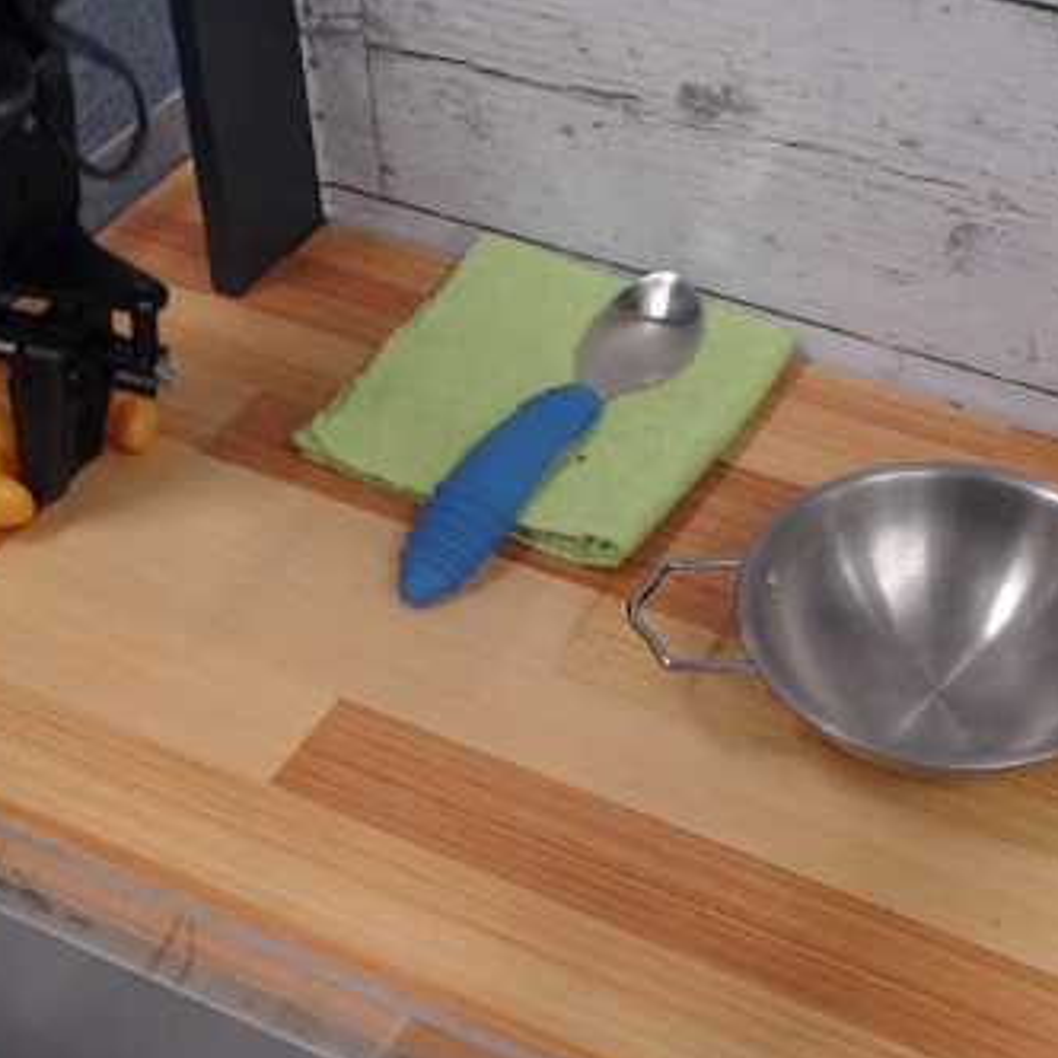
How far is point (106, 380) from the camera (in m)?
0.487
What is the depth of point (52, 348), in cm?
47.6
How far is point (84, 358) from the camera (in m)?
0.484
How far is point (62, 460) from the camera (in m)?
0.497
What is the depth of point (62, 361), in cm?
47.5
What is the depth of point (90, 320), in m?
0.482
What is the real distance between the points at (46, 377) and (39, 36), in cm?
8.2
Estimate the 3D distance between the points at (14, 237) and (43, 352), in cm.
2.8
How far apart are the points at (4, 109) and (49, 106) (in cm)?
3.2
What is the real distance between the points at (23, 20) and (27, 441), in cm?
10.9
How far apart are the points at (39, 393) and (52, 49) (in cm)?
8.3
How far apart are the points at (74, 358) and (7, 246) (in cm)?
3.0
